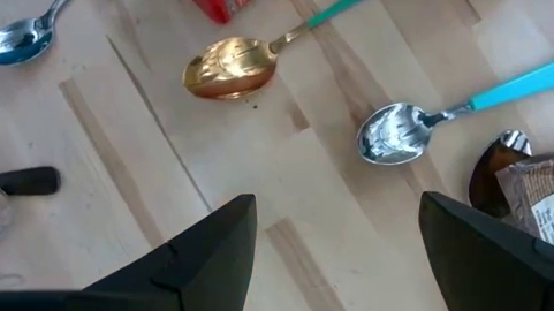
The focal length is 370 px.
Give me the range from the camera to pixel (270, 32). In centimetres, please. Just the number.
25.8
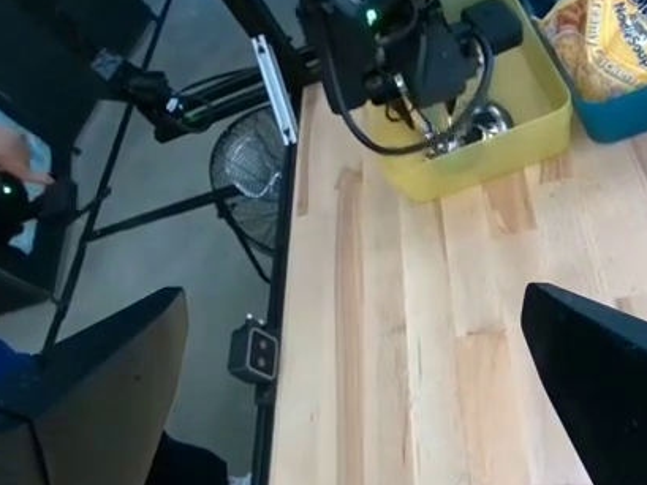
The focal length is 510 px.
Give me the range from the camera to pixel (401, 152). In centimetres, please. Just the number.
49.8
